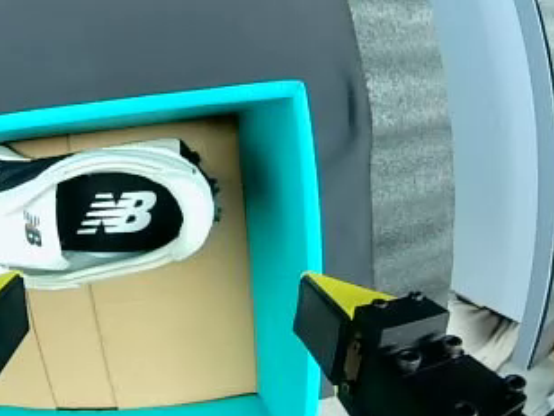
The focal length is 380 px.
- Can you tell how far the spot at (461, 202) is from the camera?
(1) 79.7 centimetres
(2) 53.8 centimetres
(3) 118.0 centimetres
(4) 36.4 centimetres
- (1) 79.7 centimetres
- How far off is the spot at (285, 281) from the spot at (353, 274)?
(1) 30.8 centimetres
(2) 21.7 centimetres
(3) 15.3 centimetres
(4) 43.7 centimetres
- (3) 15.3 centimetres
- Could you work out the distance between the spot at (238, 368) and the spot at (411, 161)?
(1) 47.5 centimetres
(2) 27.6 centimetres
- (2) 27.6 centimetres
- What's the camera depth reading for the spot at (238, 368)?
(1) 36.4 centimetres
(2) 23.4 centimetres
- (1) 36.4 centimetres
- Depth estimate for the spot at (375, 22), please.
(1) 9.3 centimetres
(2) 18.3 centimetres
(3) 70.8 centimetres
(4) 36.0 centimetres
- (4) 36.0 centimetres
